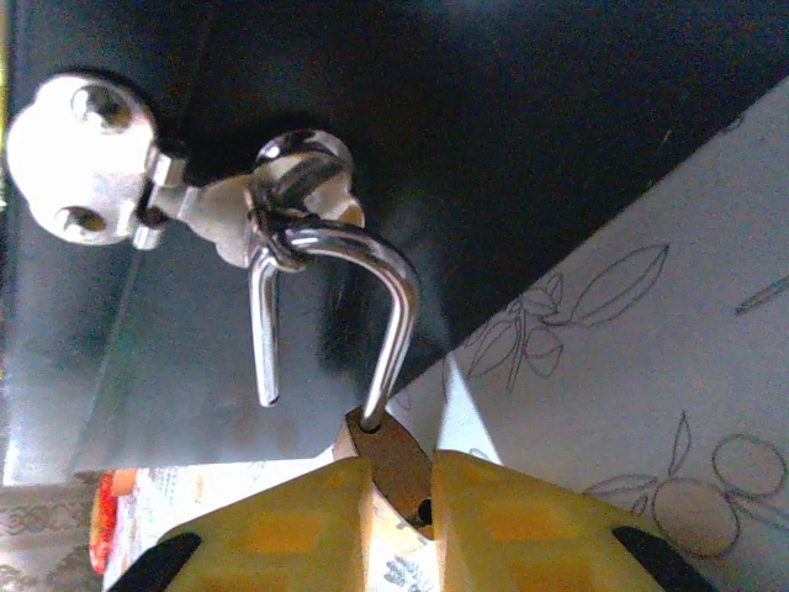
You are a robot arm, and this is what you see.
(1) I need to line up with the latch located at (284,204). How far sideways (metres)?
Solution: Approximately 0.017 metres left.
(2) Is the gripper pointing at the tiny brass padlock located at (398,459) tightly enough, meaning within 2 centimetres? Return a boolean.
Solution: True
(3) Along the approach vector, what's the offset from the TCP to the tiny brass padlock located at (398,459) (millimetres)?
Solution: 14 millimetres ahead.
